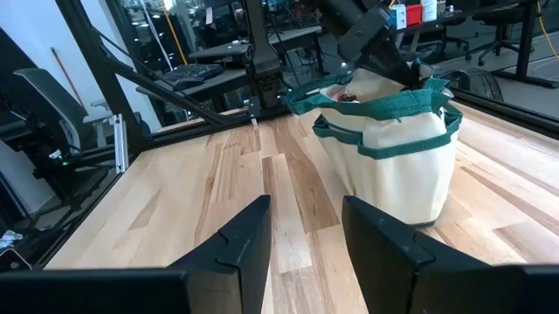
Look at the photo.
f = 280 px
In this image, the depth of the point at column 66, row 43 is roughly 218.5 cm.
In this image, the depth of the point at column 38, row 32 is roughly 206.1 cm.
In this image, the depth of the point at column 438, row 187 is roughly 25.7 cm.
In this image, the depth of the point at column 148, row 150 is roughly 72.5 cm.
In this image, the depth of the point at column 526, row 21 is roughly 260.2 cm.
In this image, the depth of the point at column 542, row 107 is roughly 207.4 cm.
